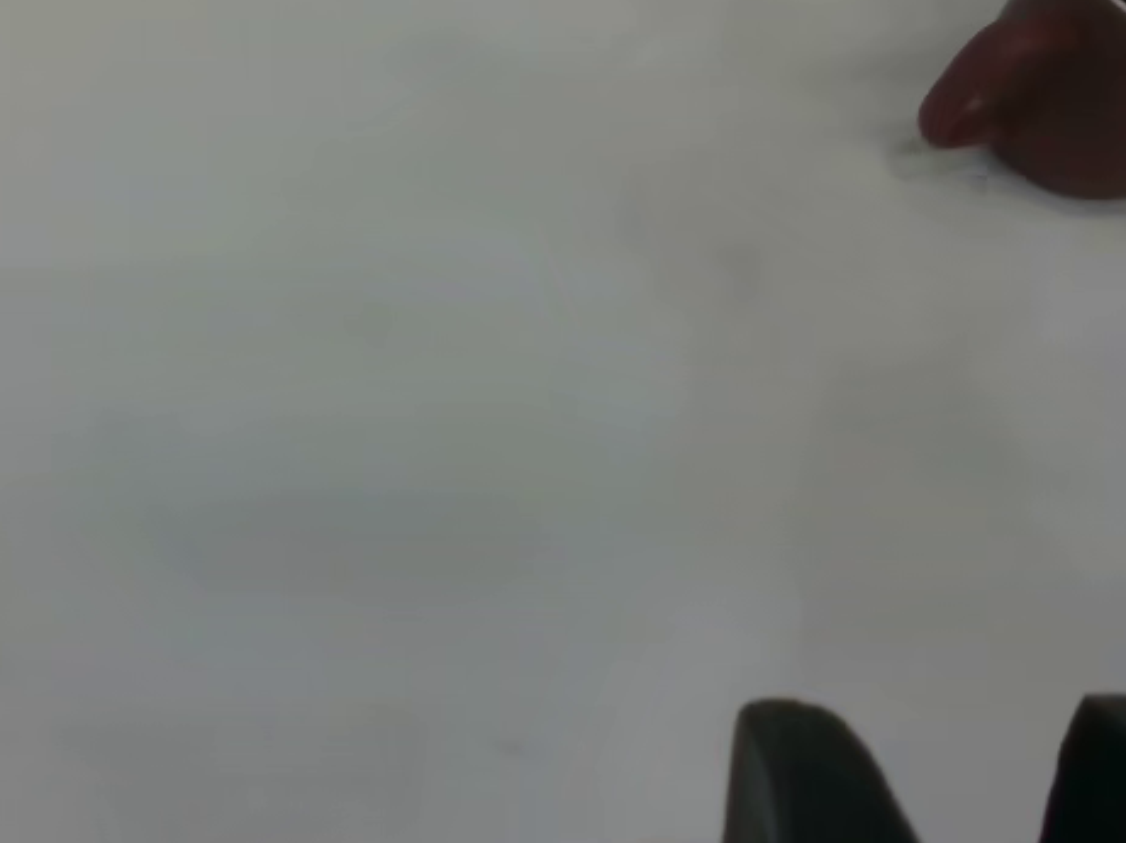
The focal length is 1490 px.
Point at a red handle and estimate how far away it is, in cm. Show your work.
Location: (1010, 57)
Opposite edges: (933, 142), (1046, 18)
Apparent span = √((1046 − 933)² + (142 − 18)²) = 168 px
True span ≈ 5.8 cm
Depth = focal length × true span / apparent span = 1490 × 5.8 / 168 = 51.4 cm
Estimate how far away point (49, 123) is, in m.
0.587
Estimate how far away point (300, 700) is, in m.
0.489
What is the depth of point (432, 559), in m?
0.511
